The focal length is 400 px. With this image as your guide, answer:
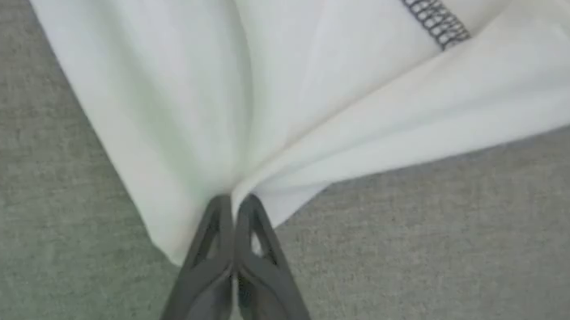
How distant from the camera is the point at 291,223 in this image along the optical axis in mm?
126

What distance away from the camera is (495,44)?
4.83 inches

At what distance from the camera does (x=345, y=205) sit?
5.15 inches

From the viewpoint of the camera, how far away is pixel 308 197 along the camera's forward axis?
121 millimetres

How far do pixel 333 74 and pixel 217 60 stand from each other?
34 millimetres

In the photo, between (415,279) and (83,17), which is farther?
(415,279)

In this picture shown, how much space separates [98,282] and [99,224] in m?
0.02

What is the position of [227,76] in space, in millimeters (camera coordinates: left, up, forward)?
(16, 24, 112)

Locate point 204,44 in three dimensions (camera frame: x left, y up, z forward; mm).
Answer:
(22, 32, 110)

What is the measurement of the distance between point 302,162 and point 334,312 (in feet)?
0.17

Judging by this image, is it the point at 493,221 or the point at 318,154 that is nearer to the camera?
the point at 318,154

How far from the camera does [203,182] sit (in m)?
0.11

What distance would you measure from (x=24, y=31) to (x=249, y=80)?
0.200 feet

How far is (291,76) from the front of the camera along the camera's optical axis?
0.12 m

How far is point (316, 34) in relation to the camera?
0.12m

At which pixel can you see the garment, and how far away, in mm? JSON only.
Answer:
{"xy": [223, 64], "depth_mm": 112}

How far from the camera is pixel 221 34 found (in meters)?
0.11

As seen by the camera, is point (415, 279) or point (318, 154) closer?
point (318, 154)
